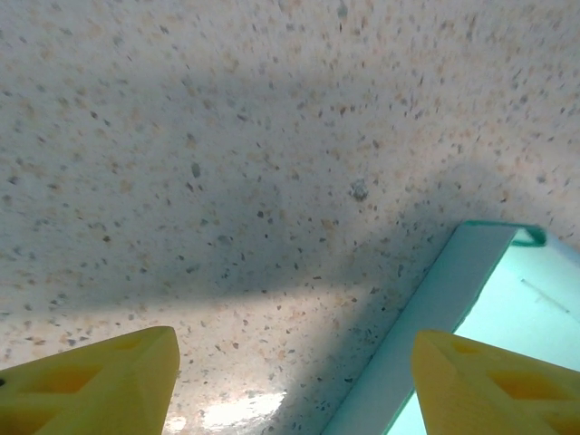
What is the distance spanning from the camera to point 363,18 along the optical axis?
5.51 inches

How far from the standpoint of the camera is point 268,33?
0.14 meters

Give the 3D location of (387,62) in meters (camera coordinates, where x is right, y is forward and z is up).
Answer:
(0.039, 0.142, 0.062)

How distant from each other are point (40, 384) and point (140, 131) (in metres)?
0.09

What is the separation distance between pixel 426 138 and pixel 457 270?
0.06m

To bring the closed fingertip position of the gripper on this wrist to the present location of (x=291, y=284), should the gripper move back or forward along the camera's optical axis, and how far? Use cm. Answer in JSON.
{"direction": "forward", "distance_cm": 4.5}

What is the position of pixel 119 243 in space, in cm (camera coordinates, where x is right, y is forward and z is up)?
(-6.3, 13.0, -1.0)

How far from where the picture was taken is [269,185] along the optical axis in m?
0.14

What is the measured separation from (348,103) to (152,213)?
0.09m

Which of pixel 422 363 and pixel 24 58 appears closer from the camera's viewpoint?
pixel 422 363

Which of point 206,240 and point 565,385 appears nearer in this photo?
point 565,385

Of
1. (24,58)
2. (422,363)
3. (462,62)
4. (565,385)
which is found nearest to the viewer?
(565,385)

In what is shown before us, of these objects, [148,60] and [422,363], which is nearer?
[422,363]

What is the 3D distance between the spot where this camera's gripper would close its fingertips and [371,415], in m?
0.05

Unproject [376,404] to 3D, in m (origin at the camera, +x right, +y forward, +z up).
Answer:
(0.030, 0.120, -0.064)

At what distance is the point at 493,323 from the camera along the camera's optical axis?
14.8 centimetres

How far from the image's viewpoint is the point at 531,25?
14.9 cm

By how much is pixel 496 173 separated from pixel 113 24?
0.16 m

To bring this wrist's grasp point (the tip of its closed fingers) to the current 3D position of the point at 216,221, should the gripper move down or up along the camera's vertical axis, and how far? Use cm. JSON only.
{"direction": "up", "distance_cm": 3.3}

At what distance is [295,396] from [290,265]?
0.05m

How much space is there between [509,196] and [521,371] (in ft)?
0.33

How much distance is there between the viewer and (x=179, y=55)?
0.432 feet

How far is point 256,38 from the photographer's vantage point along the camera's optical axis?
0.14 metres

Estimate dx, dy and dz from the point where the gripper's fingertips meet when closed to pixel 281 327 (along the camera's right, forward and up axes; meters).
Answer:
(-0.005, 0.045, -0.009)

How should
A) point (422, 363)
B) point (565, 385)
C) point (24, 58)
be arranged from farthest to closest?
point (24, 58) > point (422, 363) > point (565, 385)

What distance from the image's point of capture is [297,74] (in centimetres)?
13.7

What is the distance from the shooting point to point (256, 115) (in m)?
0.14
